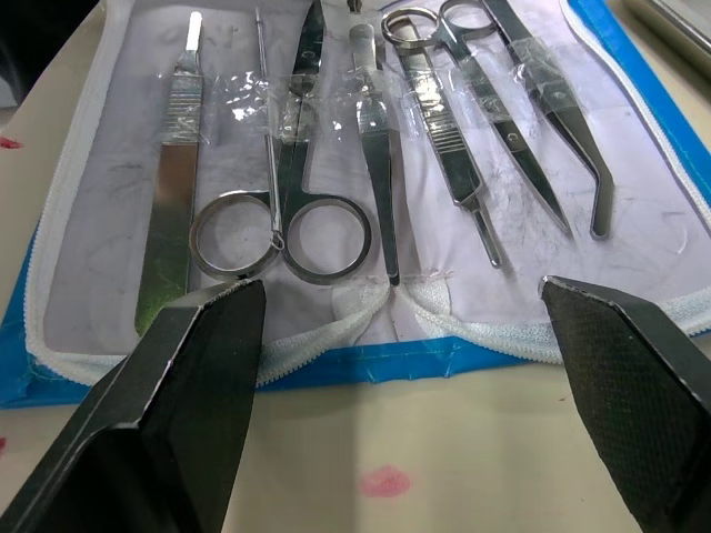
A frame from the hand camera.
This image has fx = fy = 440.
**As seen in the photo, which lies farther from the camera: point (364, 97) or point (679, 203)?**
point (364, 97)

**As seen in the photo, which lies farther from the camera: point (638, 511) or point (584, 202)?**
point (584, 202)

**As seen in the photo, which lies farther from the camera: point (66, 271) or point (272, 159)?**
point (272, 159)

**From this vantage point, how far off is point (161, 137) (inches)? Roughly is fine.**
5

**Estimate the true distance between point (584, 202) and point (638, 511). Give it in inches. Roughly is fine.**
3

